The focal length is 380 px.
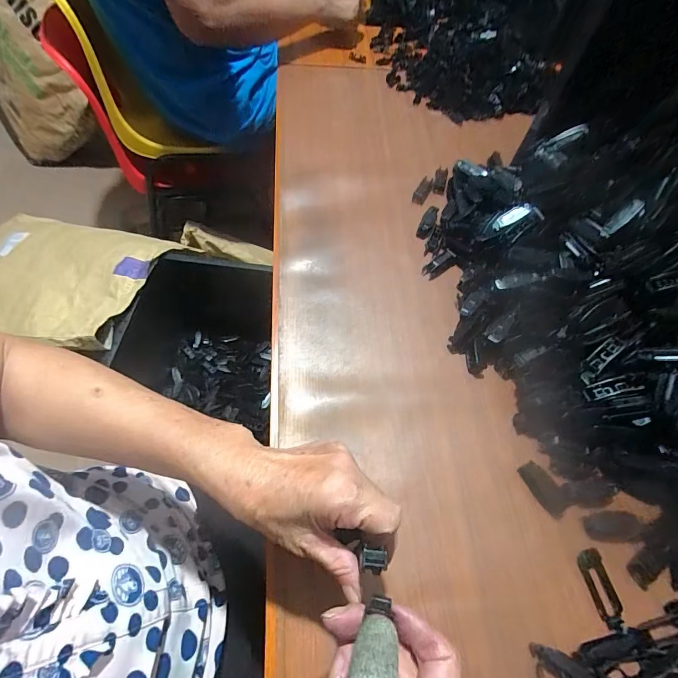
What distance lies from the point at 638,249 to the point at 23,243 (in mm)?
1324

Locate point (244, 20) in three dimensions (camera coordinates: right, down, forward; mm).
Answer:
(-154, -522, 630)

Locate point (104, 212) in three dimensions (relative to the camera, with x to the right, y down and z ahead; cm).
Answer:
(-97.9, -53.0, 160.5)

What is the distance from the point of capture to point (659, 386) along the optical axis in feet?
1.16

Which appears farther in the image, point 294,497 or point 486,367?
point 486,367

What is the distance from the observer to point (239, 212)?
1028 mm

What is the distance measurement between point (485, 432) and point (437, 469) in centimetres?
6.9

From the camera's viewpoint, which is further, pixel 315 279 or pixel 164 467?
pixel 315 279

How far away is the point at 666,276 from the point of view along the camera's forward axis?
1.265ft

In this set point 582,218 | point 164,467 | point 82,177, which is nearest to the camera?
point 164,467

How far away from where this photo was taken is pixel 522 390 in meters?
0.41

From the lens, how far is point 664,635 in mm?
323

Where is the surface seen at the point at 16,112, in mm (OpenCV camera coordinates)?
(-1067, -751, 1273)

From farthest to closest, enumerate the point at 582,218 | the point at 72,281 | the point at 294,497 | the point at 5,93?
1. the point at 5,93
2. the point at 72,281
3. the point at 582,218
4. the point at 294,497

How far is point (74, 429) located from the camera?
0.926 ft

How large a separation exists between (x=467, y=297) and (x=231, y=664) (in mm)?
624

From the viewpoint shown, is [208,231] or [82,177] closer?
[208,231]

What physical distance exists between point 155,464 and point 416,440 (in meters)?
0.24

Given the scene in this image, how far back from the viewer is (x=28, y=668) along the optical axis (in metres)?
0.21

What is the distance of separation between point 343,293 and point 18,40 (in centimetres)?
136.1

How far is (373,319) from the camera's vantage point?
46.0 centimetres

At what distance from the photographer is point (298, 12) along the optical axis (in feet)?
2.37

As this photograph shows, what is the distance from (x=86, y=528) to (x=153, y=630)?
0.09 meters
